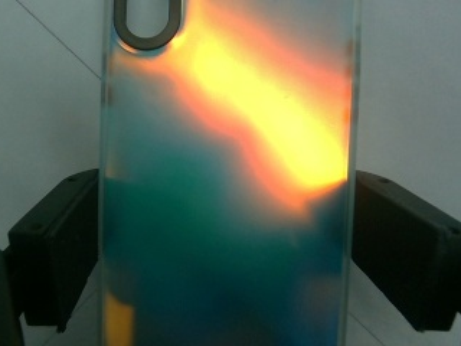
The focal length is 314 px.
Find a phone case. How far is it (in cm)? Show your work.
Location: (226, 181)
Endpoints: (101, 173), (352, 173)
Size in the image = 352 - 101 = 251 px
True size ≈ 6.6 cm
Distance from the camera = focal length * true size / size in the image = 314 * 6.6 / 251 = 8.3 cm
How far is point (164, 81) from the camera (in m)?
0.083
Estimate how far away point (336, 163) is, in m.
0.082
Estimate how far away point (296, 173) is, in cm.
8.2
